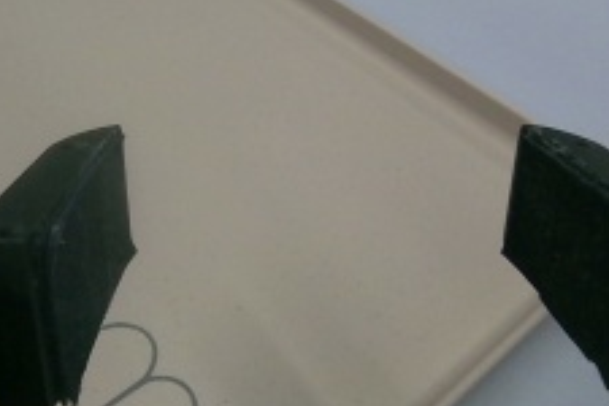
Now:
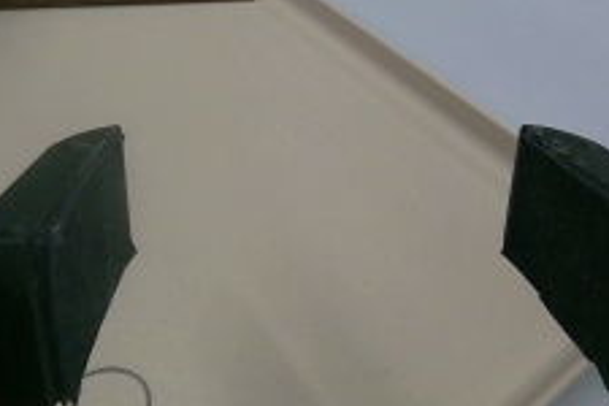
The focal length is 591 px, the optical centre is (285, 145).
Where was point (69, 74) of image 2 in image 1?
[63, 60]
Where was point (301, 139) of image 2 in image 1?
[289, 111]
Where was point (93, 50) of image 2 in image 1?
[85, 36]
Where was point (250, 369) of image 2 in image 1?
[249, 320]
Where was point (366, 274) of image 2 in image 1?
[355, 231]
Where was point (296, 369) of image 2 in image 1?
[292, 318]
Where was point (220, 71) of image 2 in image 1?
[209, 52]
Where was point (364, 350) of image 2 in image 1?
[354, 298]
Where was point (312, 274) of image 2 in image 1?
[304, 233]
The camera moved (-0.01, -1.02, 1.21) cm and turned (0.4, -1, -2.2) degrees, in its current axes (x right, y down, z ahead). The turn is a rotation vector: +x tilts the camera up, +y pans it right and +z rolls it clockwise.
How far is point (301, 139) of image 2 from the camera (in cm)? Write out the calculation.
Match in image 1: (289, 111)
Lens distortion: small
With the camera's turn undone = (289, 111) rotated by (-0.4, 1, 2.2) degrees = (301, 116)
Disparity in y = 116 - 139 = -23 px
Pixels from centre = 116 - 145 = -29 px
Depth = (focal length * move down - pixels from centre * move ahead) / disparity = (591 * (-1.02) - (-29) * 1.21) / (-23) = (-602.82 - (-35.09)) / (-23) = -567.73 / (-23) = 24.7 cm
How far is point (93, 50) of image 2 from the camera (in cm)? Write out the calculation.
Match in image 1: (85, 36)
Lens distortion: small
With the camera's turn undone = (85, 36) rotated by (-0.4, 1, 2.2) degrees = (101, 34)
Disparity in y = 34 - 50 = -16 px
Pixels from centre = 34 - 145 = -111 px
Depth = (focal length * move down - pixels from centre * move ahead) / disparity = (591 * (-1.02) - (-111) * 1.21) / (-16) = (-602.82 - (-134.31)) / (-16) = -468.51 / (-16) = 29.3 cm
